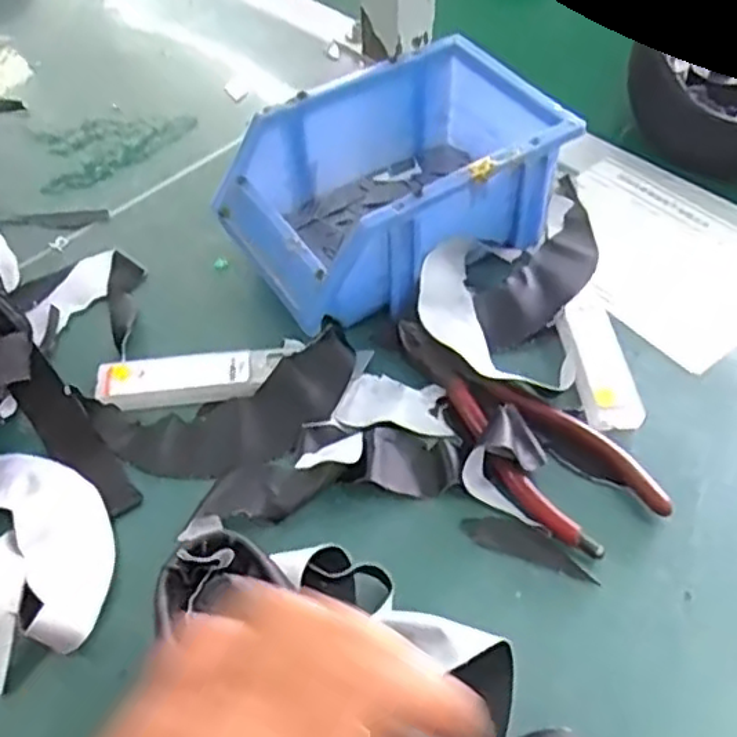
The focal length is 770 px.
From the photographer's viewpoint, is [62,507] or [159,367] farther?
[159,367]

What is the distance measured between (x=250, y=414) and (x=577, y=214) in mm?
239

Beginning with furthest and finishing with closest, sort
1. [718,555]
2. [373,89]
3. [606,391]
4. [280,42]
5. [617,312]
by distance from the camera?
[280,42]
[373,89]
[617,312]
[606,391]
[718,555]

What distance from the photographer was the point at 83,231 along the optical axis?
0.495 meters

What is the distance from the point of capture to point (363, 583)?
33.4cm

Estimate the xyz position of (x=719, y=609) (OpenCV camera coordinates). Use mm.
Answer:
(149, 102, 327)

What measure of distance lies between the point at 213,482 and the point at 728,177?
427mm

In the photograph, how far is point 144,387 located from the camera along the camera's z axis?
1.312ft

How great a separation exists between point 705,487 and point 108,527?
0.920 feet

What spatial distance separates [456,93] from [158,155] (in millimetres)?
217

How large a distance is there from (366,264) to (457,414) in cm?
9.0

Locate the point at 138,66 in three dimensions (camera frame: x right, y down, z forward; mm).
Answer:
(-185, -242, 620)

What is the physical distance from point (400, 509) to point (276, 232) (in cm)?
16.5

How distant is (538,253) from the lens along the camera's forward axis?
449mm

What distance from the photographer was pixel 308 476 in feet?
1.188

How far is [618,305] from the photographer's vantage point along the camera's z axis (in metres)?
0.425

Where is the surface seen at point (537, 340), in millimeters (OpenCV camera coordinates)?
(91, -15, 416)

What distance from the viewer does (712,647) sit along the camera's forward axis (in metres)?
0.318

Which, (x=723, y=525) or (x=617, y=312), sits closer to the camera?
(x=723, y=525)

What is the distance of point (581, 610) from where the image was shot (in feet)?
1.076

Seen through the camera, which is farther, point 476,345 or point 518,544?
point 476,345

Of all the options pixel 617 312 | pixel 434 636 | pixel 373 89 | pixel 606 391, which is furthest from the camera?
pixel 373 89

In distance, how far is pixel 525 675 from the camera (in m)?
0.313
